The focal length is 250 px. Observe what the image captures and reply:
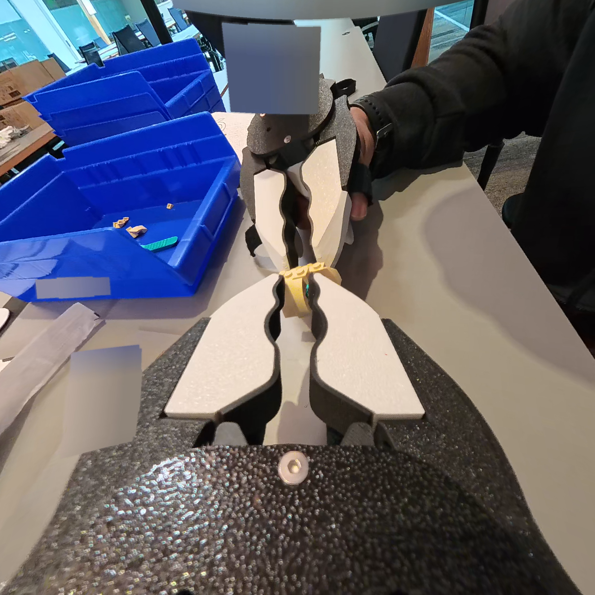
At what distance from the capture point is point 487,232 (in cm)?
22.6

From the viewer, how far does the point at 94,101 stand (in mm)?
447

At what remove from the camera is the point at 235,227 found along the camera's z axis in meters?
0.325

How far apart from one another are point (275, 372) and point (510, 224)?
437 mm

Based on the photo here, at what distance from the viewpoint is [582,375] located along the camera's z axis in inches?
5.87

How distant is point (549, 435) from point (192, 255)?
287 mm

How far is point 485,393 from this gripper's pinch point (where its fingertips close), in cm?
13.8

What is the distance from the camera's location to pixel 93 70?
0.576 metres

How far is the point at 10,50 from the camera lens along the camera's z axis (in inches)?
160.70

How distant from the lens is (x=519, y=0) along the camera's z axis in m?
0.239

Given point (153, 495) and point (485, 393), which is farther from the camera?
point (485, 393)

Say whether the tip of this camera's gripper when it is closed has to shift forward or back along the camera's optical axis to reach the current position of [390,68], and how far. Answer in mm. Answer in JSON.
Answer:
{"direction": "forward", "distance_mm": 537}

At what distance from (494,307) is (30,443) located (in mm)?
391

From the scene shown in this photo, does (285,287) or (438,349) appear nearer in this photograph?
(285,287)

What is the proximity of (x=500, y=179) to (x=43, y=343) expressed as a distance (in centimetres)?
195.9

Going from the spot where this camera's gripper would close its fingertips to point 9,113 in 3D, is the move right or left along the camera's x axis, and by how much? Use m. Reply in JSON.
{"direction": "left", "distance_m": 1.900}

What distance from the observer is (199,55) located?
0.526 m

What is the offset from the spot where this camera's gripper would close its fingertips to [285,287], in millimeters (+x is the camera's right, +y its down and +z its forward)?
(-6, 5, 2)

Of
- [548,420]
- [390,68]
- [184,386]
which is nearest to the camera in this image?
[184,386]

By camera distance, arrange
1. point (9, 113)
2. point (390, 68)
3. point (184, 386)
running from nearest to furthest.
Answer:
point (184, 386) < point (390, 68) < point (9, 113)

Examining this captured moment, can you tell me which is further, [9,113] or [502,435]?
[9,113]

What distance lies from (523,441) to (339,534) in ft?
0.521

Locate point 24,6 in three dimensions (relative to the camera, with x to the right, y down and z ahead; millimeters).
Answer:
(-4560, -4849, 4162)

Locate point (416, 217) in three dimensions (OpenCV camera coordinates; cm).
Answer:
(12.3, -8.3, 25.9)

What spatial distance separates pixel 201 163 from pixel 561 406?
0.423 metres

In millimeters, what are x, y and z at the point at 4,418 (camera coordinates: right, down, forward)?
(-260, 107, 222)

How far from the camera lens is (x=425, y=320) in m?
0.192
